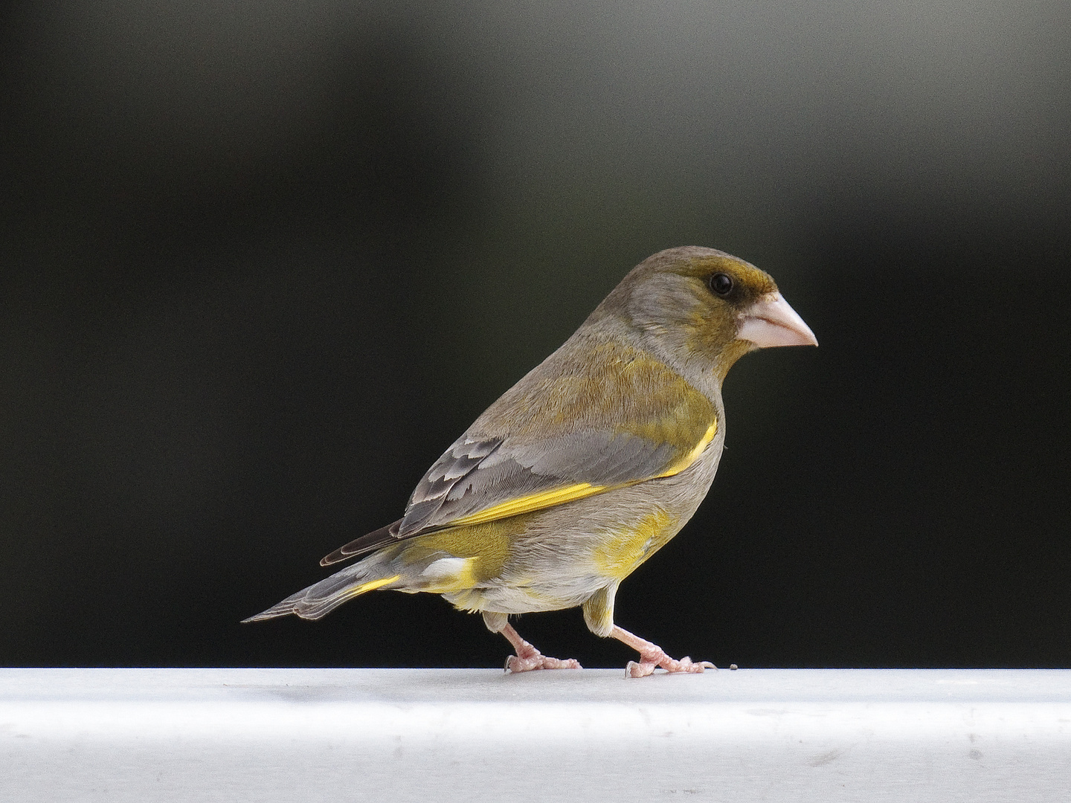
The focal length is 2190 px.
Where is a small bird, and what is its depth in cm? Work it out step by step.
Position in the image: (579, 463)
Opposite edges: (251, 617), (771, 279)
Span in pixels = sqrt((771 - 251)**2 + (617 - 279)**2) = 620 px
Real span ~ 14.0 cm
Depth = focal length * real span / span in pixels = 2190 * 14.0 / 620 = 49.5 cm
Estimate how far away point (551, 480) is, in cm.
48.6
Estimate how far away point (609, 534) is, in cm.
48.2
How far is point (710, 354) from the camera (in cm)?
53.5
